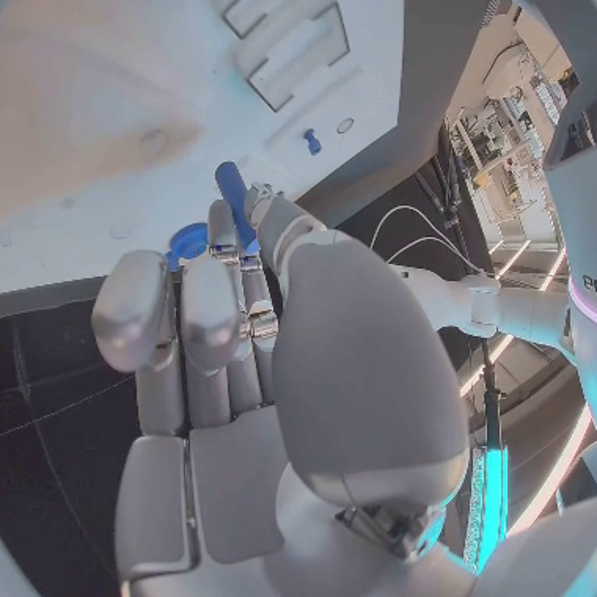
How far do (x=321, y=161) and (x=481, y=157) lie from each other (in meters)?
3.778

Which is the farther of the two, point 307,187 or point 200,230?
point 307,187

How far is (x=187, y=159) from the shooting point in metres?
0.153

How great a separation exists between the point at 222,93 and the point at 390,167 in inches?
17.64

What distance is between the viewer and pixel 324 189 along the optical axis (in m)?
0.379

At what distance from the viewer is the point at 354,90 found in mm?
168

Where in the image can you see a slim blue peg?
[231,201]

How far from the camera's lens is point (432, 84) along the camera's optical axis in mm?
201

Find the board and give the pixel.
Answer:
[118,107]

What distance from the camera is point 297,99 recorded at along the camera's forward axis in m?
0.151

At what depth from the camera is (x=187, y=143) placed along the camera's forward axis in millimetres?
138

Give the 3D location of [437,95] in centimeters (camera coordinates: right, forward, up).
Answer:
(22.3, 23.1, 25.4)

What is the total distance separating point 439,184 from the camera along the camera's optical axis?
64.2 cm

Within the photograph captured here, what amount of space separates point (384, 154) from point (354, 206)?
259 mm

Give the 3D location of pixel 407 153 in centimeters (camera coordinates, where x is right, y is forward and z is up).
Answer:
(25.6, 41.0, 26.7)

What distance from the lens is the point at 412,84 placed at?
19.0 cm

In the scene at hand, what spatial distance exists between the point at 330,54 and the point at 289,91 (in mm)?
36

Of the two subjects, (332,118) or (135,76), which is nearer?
(135,76)
